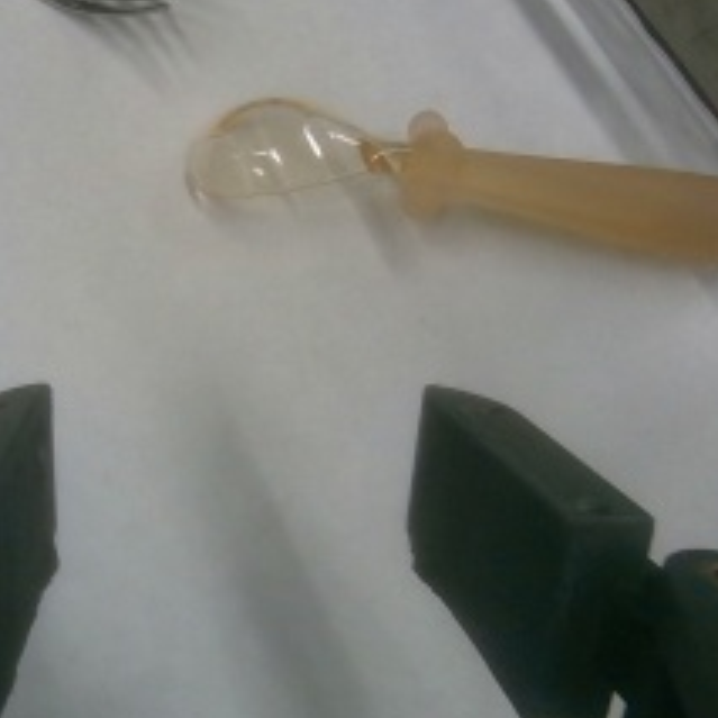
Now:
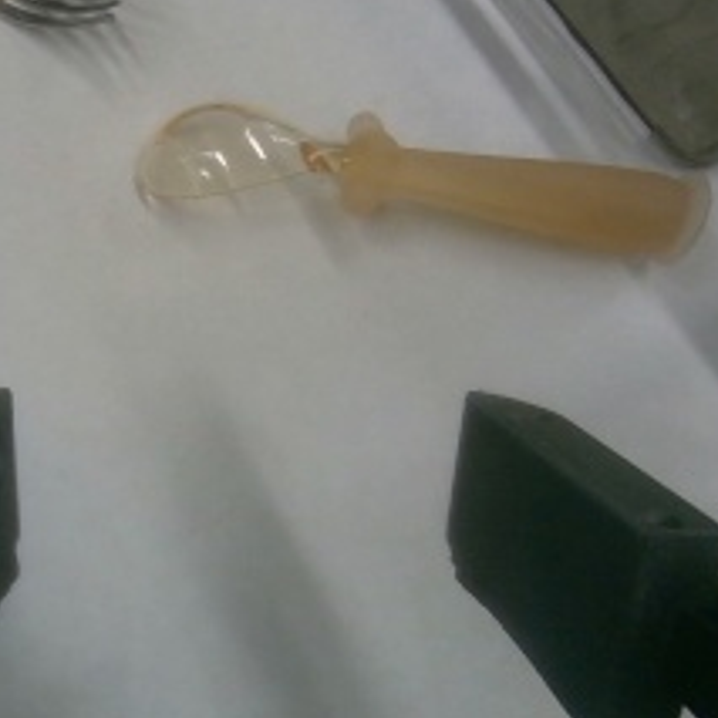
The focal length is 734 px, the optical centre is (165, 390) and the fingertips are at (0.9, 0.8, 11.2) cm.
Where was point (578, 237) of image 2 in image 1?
[647, 245]
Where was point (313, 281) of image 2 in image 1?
[369, 286]
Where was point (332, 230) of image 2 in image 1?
[389, 233]
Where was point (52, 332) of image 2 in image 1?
[96, 330]
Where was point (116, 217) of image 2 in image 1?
[165, 215]
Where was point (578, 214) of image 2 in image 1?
[648, 221]
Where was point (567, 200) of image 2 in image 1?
[638, 206]
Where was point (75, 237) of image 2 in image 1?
[123, 234]
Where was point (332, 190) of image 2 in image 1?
[391, 191]
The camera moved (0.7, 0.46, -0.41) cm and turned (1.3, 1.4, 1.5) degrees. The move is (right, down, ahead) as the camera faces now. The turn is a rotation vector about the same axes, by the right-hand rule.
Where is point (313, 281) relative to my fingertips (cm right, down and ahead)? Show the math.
Same point in image 1: (369, 286)
Lens distortion: small
Corrected for the turn = (369, 286) rotated by (-1.3, -1.4, -1.5) degrees = (347, 299)
Parallax in x = 347 - 313 = 34 px
Pixels from centre = 347 - 165 = 182 px
Depth = (focal length * move right - pixels from centre * move ahead) / parallax = (734 * 0.7 - 182 * (-0.41)) / 34 = (513.8 - (-74.62)) / 34 = 588.42 / 34 = 17.3 cm
Right of the camera = (x - centre x) * depth / focal length = (313 - 165) * 17.3 / 734 = 3.5 cm
Down from the camera = (y - centre y) * depth / focal length = (281 - 390) * 17.3 / 734 = -2.6 cm
Offset = (right, down, depth) - fingertips = (3.5, -2.6, 17.3) - (0.9, 0.8, 11.2) = (2.6, -3.4, 6.1) cm
Would the fingertips close on that exact spot? no
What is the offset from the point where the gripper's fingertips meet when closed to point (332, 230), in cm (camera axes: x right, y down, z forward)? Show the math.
Same point in image 1: (389, 233)
Lens distortion: small
Corrected for the turn = (389, 233) rotated by (-1.3, -1.4, -1.5) degrees = (365, 246)
Parallax in x = 365 - 332 = 33 px
Pixels from centre = 365 - 165 = 200 px
Depth = (focal length * move right - pixels from centre * move ahead) / parallax = (734 * 0.7 - 200 * (-0.41)) / 33 = (513.8 - (-82)) / 33 = 595.8 / 33 = 18.1 cm
Right of the camera = (x - centre x) * depth / focal length = (332 - 165) * 18.1 / 734 = 4.1 cm
Down from the camera = (y - centre y) * depth / focal length = (230 - 390) * 18.1 / 734 = -3.9 cm
Offset = (right, down, depth) - fingertips = (4.1, -3.9, 18.1) - (0.9, 0.8, 11.2) = (3.2, -4.7, 6.9) cm
Would the fingertips close on that exact spot? no
